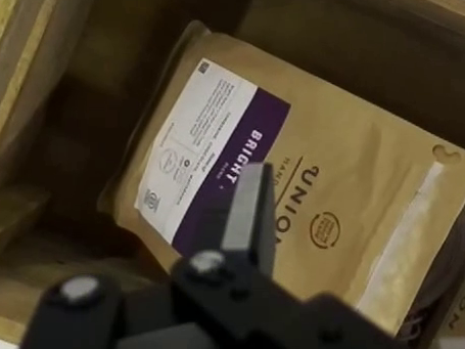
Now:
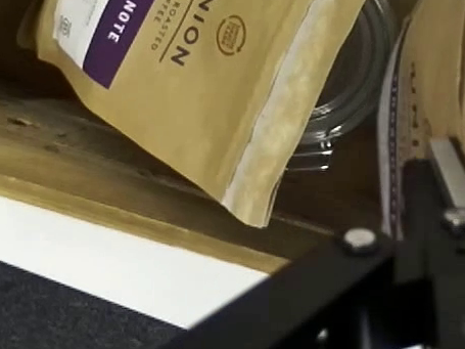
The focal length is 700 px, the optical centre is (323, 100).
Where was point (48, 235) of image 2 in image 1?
out of view
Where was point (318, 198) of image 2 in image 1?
out of view
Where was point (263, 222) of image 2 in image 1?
out of view
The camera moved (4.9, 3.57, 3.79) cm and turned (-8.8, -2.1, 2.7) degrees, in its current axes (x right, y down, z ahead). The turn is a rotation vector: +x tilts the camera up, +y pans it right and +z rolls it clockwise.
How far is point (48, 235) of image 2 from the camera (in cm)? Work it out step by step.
Same point in image 1: out of view, so can't triangulate
Depth ≈ 43.6 cm
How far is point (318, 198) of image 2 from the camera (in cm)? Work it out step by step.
Same point in image 1: out of view, so can't triangulate
Depth ≈ 41.4 cm
